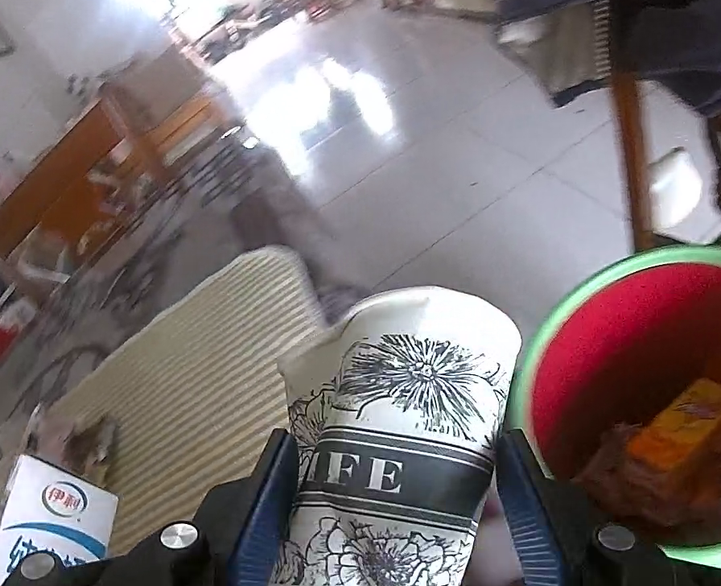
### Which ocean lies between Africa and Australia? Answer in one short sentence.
The Indian Ocean lies between Africa and Australia.

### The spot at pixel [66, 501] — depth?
Roughly 17.4 cm.

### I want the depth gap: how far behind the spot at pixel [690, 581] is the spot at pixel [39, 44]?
Roughly 259.5 cm.

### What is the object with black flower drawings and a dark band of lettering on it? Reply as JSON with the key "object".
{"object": "paper cup"}

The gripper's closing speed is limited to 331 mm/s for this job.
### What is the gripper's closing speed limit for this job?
The gripper's closing speed limit is 331 mm/s.

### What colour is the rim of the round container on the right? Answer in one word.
Green

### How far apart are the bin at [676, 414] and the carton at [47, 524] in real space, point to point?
Roughly 47.1 cm.

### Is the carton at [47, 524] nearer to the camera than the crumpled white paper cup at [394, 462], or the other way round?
The crumpled white paper cup.

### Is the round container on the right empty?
No, it has things inside.

